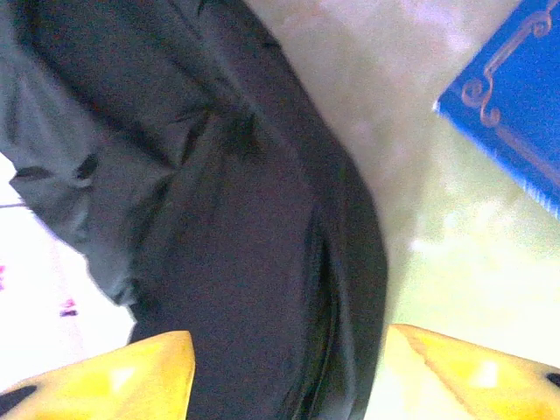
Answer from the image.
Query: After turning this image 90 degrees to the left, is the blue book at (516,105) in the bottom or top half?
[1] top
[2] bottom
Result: 1
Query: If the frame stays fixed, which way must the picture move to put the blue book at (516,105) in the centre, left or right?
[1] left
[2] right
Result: 1
